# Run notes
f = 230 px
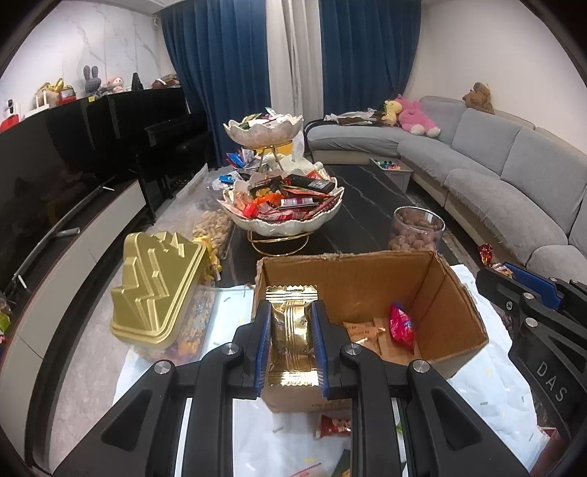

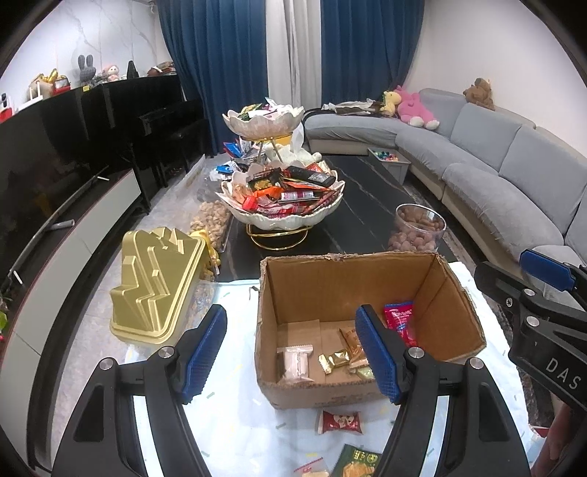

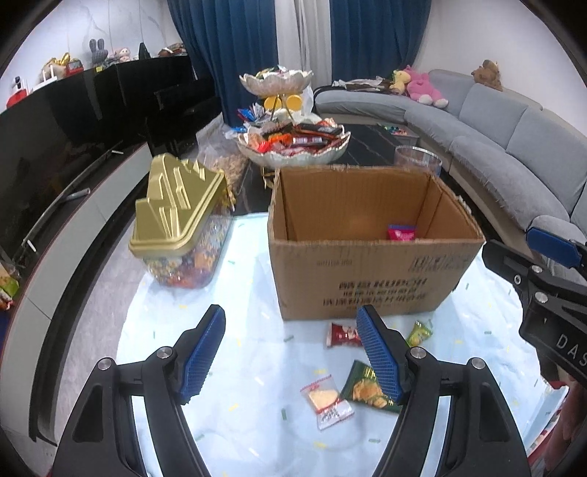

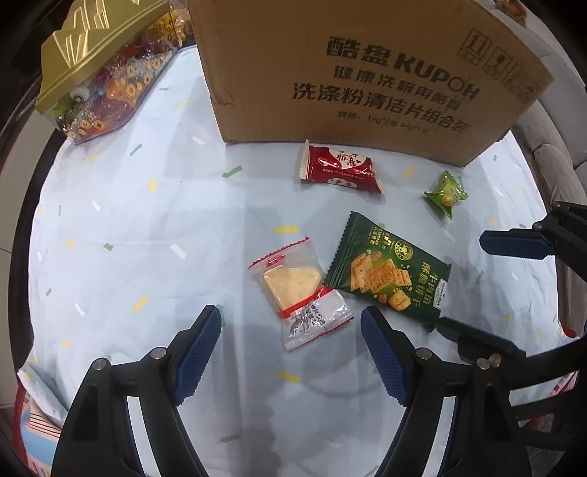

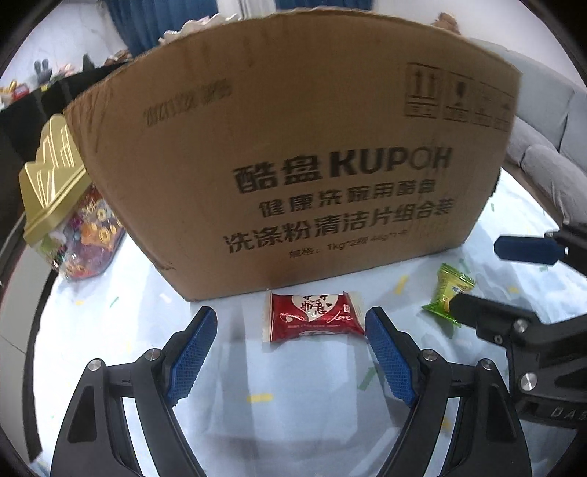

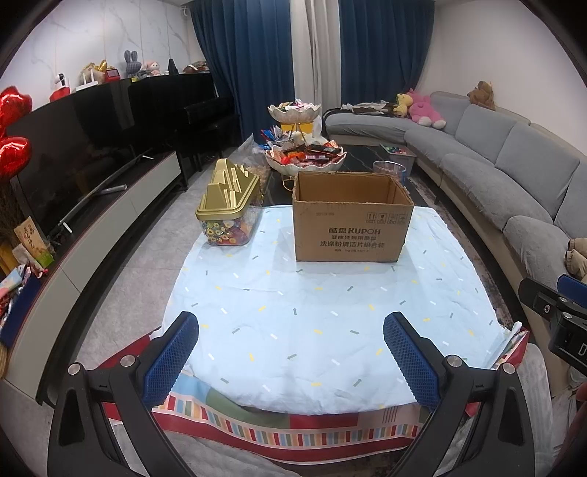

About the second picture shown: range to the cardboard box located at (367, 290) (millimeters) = 297
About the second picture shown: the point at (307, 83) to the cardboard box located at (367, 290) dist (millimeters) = 2498
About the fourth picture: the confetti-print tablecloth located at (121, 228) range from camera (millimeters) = 142
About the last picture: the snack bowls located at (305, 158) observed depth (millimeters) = 682
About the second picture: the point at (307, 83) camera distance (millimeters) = 1965
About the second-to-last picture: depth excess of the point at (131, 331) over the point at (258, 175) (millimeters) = 58
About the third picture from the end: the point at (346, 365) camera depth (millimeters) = 127
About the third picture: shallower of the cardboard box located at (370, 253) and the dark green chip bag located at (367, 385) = cardboard box
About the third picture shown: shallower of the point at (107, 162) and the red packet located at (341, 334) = red packet located at (341, 334)
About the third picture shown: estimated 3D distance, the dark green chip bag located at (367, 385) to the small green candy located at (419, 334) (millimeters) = 99
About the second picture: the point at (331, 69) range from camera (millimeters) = 1835
